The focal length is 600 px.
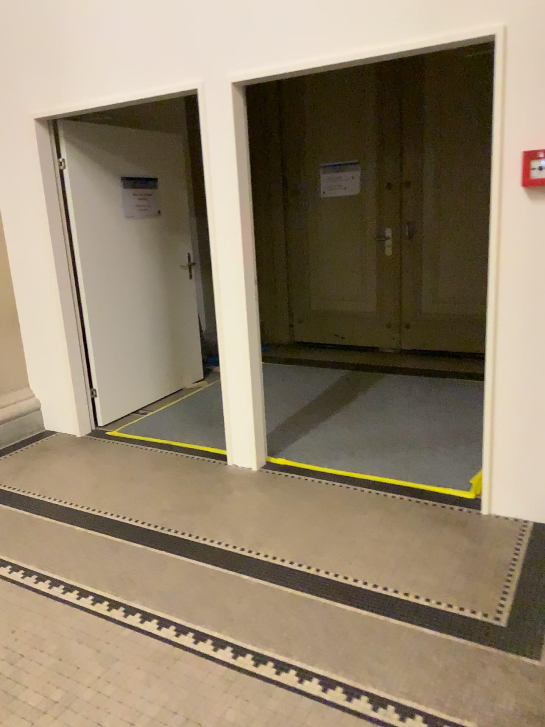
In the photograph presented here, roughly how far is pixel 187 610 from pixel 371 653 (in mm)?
682

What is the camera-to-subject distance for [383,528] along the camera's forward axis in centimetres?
267

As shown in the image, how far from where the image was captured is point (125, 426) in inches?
163

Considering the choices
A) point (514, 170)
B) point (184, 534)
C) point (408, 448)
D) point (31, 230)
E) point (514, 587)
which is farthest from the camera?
point (31, 230)

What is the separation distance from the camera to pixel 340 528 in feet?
8.79

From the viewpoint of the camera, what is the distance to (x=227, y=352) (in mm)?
3232

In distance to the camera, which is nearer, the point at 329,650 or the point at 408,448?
the point at 329,650

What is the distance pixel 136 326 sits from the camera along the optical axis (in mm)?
4430

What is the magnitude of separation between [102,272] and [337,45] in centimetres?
222

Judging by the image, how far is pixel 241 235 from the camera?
3070mm

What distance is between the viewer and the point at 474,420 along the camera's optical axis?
148 inches

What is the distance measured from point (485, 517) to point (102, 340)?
2.68m

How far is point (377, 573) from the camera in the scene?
2.33 metres

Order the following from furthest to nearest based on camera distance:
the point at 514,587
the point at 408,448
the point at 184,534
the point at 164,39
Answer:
the point at 408,448 > the point at 164,39 > the point at 184,534 > the point at 514,587

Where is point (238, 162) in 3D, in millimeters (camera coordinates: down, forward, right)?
(-960, 2982, -163)

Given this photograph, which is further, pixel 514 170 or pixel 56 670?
pixel 514 170

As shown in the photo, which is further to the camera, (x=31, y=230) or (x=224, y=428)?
(x=31, y=230)

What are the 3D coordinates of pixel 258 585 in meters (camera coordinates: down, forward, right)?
(0.88, 2.31, -0.05)

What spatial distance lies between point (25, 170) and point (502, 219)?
112 inches

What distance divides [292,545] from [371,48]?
212 cm

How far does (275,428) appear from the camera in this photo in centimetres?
389

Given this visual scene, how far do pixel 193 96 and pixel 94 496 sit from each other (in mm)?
2171

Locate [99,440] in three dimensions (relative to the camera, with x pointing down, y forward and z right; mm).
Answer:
(553, 3930, -1124)
